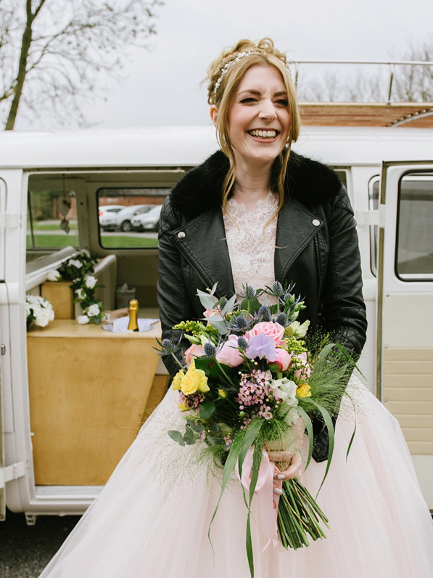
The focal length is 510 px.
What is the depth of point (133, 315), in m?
3.242
